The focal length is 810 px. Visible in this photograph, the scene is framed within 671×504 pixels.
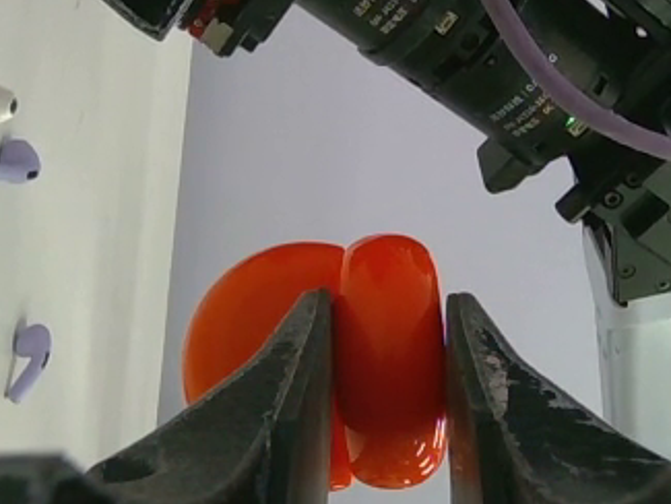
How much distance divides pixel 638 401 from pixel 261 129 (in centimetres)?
57.6

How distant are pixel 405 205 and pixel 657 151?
615 mm

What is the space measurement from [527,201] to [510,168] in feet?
1.944

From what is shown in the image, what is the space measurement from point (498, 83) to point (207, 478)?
0.196m

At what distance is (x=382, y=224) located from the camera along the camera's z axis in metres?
0.853

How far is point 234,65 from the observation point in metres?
0.822

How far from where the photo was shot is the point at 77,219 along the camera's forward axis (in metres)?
0.427

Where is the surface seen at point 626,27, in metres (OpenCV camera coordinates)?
(0.093, -0.071, 0.246)

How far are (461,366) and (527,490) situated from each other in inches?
1.81

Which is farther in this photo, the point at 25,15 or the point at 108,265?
the point at 108,265

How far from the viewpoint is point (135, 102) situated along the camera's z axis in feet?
1.761

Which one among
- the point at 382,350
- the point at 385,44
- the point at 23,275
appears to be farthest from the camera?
the point at 23,275

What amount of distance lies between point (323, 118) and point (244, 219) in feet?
0.434

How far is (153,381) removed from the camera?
77.9 centimetres

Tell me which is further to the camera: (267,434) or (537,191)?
(537,191)

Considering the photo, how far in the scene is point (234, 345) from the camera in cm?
15.7

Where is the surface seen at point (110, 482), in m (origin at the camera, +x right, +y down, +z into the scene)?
(-0.019, 0.020, 0.072)

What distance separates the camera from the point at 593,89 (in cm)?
24.9

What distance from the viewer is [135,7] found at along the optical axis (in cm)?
22.4

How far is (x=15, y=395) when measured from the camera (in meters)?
0.346

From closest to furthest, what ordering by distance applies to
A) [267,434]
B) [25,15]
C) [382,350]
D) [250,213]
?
[267,434]
[382,350]
[25,15]
[250,213]

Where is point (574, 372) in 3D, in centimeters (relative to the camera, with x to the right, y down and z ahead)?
(26.5, 13.3, 88.2)

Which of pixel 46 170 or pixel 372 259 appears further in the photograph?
pixel 46 170
